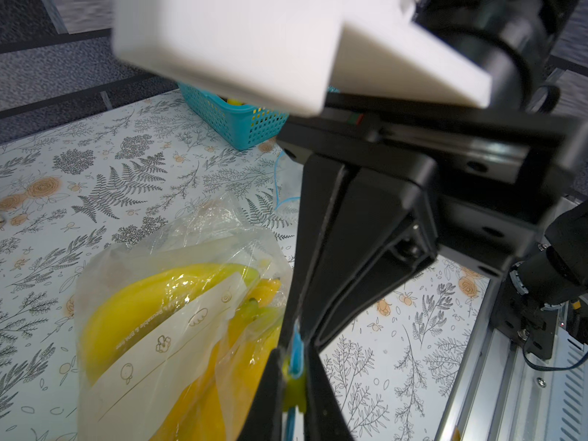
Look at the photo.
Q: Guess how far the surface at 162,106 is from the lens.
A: 52.4 cm
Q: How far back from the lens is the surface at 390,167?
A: 8.6 cm
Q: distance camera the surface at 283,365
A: 8.4 cm
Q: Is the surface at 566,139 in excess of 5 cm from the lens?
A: yes
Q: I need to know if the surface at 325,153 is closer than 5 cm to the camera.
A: no
